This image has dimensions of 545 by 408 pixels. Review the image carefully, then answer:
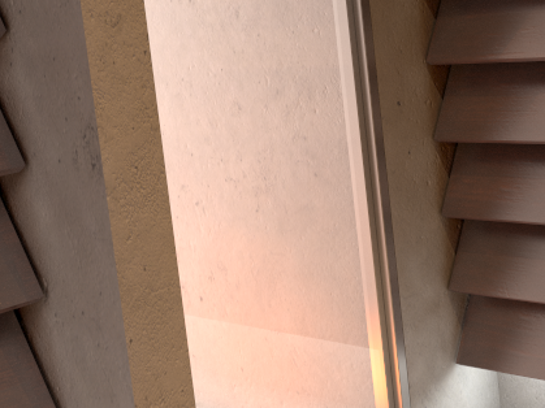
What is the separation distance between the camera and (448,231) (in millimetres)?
2849

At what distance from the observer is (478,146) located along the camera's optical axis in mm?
2796

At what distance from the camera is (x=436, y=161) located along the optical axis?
2802mm

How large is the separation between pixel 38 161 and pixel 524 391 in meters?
1.73

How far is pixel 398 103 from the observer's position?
2694mm

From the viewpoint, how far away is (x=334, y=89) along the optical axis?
2.59m

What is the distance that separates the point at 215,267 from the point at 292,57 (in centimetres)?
48

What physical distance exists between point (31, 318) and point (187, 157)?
0.65 meters

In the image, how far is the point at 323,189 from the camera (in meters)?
2.58

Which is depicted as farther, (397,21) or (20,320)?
(397,21)

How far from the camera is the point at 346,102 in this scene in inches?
103

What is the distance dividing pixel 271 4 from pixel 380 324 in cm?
81

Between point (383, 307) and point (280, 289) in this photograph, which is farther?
point (383, 307)

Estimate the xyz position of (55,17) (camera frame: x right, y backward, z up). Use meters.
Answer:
(-0.29, -1.55, 0.25)

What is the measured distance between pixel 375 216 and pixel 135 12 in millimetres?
1245

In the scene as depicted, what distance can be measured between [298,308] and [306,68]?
0.53m

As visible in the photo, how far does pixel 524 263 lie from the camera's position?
2708 millimetres

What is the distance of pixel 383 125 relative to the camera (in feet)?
8.73

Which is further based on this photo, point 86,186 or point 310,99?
point 310,99

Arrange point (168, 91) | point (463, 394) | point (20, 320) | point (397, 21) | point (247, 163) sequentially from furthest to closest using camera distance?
1. point (463, 394)
2. point (397, 21)
3. point (247, 163)
4. point (168, 91)
5. point (20, 320)

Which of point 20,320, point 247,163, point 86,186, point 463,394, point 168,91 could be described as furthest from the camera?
point 463,394

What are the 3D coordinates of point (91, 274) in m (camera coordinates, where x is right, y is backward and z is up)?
(-0.24, -1.61, -0.09)

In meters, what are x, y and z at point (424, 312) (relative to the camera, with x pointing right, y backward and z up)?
(0.37, -2.80, -0.26)
